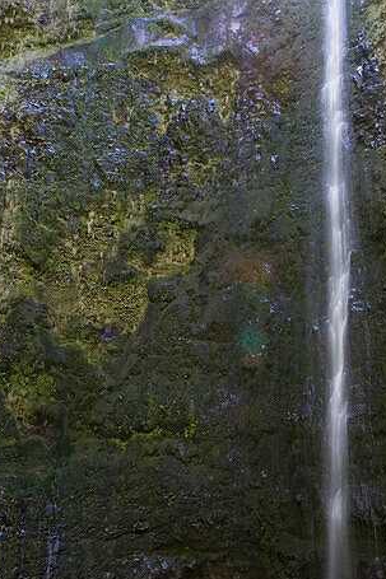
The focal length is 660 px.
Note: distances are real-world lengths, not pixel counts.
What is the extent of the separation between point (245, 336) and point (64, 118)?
6.21 metres

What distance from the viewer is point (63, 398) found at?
1309 cm

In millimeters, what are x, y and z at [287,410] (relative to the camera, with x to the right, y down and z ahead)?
(1899, 2449, 12938)

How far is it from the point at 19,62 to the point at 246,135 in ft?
17.5

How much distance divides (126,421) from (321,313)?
449 centimetres

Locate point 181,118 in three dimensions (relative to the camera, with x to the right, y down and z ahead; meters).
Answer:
(-0.20, -3.73, 15.55)

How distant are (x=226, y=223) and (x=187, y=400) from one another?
13.2 ft

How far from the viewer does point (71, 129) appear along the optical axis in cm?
1519

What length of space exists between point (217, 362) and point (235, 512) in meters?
3.04

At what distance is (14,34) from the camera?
16.7 metres

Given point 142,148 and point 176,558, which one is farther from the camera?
point 142,148

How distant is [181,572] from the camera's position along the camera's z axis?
12249 mm

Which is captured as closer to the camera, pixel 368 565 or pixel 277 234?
pixel 368 565

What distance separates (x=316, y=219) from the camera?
14.2 metres

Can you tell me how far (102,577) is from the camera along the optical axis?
39.3 feet

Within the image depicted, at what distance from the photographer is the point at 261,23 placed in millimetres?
16605

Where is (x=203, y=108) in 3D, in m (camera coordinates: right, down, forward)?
(0.29, -4.00, 15.70)

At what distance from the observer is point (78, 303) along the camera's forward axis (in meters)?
14.0

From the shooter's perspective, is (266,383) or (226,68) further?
(226,68)

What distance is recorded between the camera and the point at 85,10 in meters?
17.0

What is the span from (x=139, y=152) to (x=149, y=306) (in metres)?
3.54
